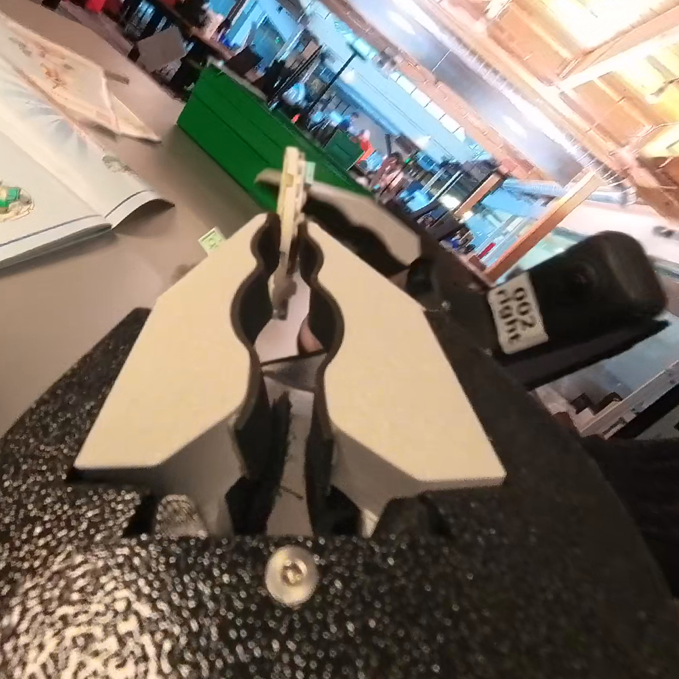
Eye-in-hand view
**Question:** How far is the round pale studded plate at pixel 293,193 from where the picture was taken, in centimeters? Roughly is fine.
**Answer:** Estimated at 13 centimeters.

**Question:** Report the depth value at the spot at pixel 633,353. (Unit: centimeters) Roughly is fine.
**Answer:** Close to 531 centimeters.

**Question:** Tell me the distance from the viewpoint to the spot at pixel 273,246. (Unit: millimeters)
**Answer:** Somewhere near 120 millimeters.

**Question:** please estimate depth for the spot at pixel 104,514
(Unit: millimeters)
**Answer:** 60 millimeters.

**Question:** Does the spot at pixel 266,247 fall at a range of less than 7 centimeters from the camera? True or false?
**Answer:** False.

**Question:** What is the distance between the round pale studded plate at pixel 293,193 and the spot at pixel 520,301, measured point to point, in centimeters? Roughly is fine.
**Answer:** Straight line: 17 centimeters.

